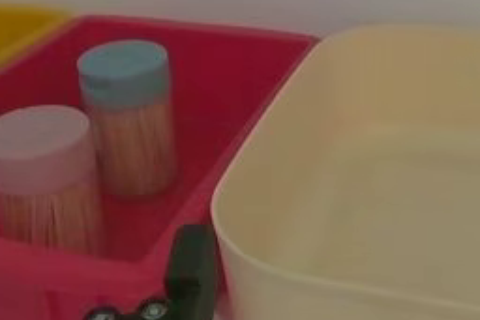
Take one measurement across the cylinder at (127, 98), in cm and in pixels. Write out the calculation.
True size: about 9.0 cm
Endpoints: (119, 41), (141, 195)
Size in the image = sqrt((141 - 119)^2 + (195 - 41)^2) = 156 px
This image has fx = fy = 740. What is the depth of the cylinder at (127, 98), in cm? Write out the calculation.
Depth = focal length * true size / size in the image = 740 * 9.0 / 156 = 42.7 cm
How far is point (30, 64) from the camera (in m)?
0.456
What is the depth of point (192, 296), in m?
0.149
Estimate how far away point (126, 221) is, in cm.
41.7
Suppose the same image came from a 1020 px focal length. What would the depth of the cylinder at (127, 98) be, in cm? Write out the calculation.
Depth = focal length * true size / size in the image = 1020 * 9.0 / 156 = 58.8 cm
